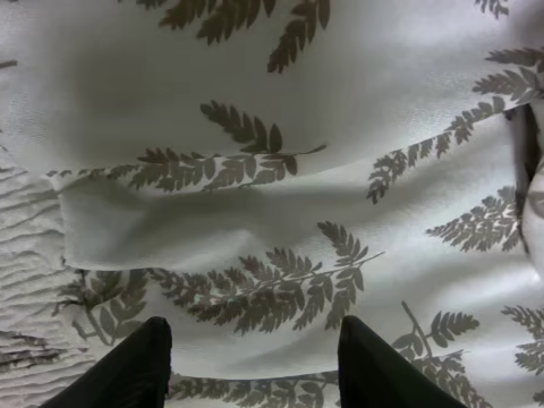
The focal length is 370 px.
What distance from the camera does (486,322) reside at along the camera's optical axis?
18.9cm

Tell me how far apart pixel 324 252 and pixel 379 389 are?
0.277ft

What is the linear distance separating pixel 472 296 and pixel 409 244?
0.158 ft

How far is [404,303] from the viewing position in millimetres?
176

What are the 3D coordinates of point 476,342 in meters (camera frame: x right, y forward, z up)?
(0.103, 0.192, -0.070)

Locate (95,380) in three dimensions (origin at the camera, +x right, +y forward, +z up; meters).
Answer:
(-0.031, 0.062, -0.031)

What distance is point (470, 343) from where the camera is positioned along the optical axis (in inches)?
7.53

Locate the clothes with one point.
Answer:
(256, 147)

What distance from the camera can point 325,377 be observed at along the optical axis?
160mm

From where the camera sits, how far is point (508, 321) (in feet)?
0.630

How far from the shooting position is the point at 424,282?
0.572ft

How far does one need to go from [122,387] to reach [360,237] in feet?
0.343

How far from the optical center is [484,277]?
178 millimetres

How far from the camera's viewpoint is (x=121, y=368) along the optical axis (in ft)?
0.219
